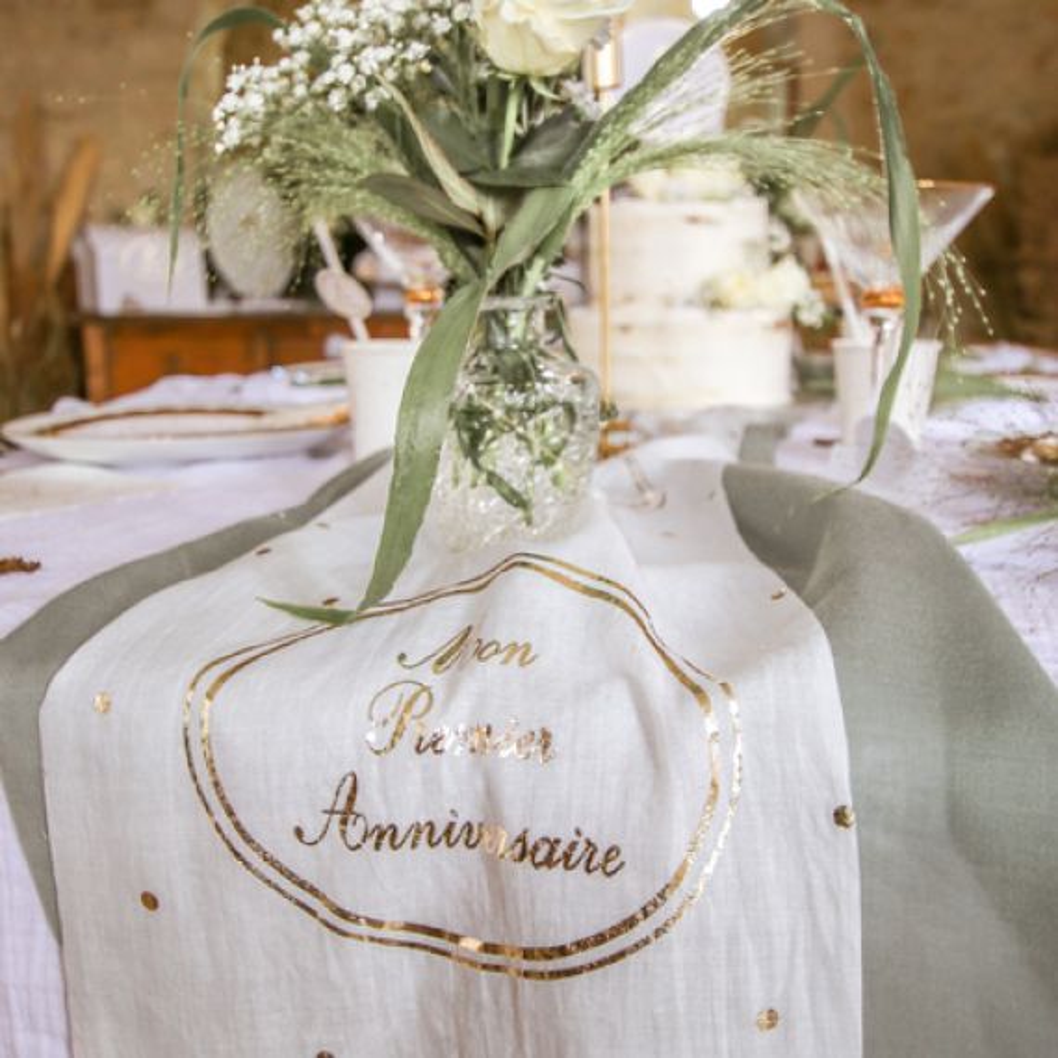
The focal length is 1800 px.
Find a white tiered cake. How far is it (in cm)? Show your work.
Position in the image: (680, 309)
Edge pixels: (669, 177), (708, 405)
Size in pixels = sqrt((708 - 669)^2 + (405 - 177)^2) = 231 px
Physical size ≈ 21.1 cm
Depth = focal length * physical size / size in pixels = 1800 * 21.1 / 231 = 164.4 cm
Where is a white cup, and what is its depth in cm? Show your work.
Position in the image: (375, 388)
Edge pixels: (366, 455), (383, 338)
Size in pixels = sqrt((383 - 366)^2 + (455 - 338)^2) = 118 px
Physical size ≈ 8.2 cm
Depth = focal length * physical size / size in pixels = 1800 * 8.2 / 118 = 125.1 cm
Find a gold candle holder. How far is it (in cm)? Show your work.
Position in the image: (604, 90)
Edge pixels: (607, 457), (615, 19)
Size in pixels = sqrt((615 - 607)^2 + (457 - 19)^2) = 438 px
Physical size ≈ 28.4 cm
Depth = focal length * physical size / size in pixels = 1800 * 28.4 / 438 = 116.7 cm
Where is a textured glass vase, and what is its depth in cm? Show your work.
Position in the image: (516, 431)
Edge pixels: (496, 541), (541, 296)
Size in pixels = sqrt((541 - 496)^2 + (541 - 296)^2) = 249 px
Physical size ≈ 13.7 cm
Depth = focal length * physical size / size in pixels = 1800 * 13.7 / 249 = 99.0 cm
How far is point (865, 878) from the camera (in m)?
0.802
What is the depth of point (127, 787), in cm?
84.5
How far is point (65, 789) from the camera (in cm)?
85.4
